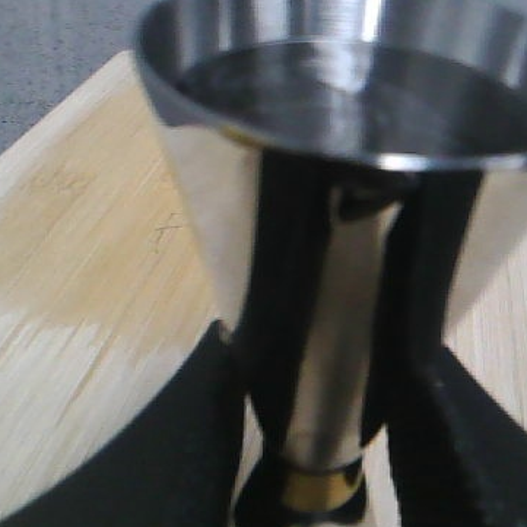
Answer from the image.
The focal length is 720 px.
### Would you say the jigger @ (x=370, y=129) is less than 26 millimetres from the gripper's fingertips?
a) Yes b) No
b

